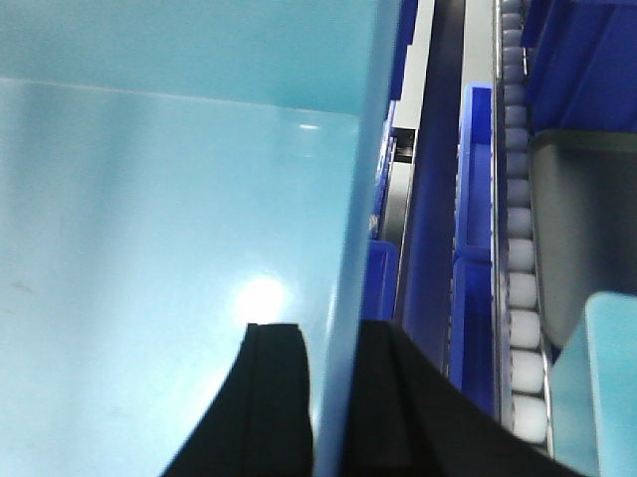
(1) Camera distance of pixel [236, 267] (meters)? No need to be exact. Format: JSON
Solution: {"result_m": 0.22}
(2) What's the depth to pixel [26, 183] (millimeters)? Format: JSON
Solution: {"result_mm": 220}
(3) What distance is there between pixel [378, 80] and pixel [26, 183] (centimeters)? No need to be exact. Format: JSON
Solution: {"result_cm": 17}
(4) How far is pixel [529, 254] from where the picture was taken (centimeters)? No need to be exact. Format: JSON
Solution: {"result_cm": 44}
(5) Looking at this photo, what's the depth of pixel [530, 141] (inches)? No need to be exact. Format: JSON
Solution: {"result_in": 20}
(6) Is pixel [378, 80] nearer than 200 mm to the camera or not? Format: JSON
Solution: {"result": true}
